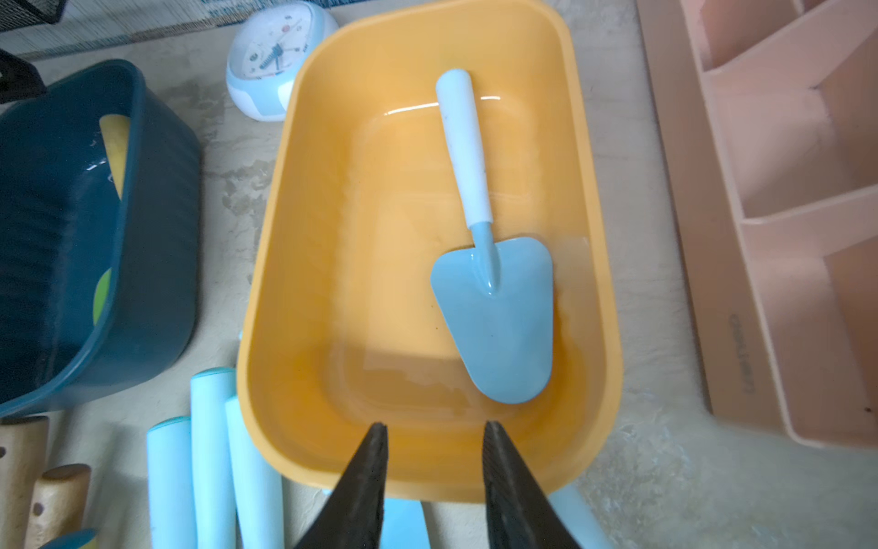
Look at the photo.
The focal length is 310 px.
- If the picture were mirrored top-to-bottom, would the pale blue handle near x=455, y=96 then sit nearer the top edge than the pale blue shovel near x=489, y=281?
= no
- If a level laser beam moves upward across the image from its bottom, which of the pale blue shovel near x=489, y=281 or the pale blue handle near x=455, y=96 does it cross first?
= the pale blue shovel
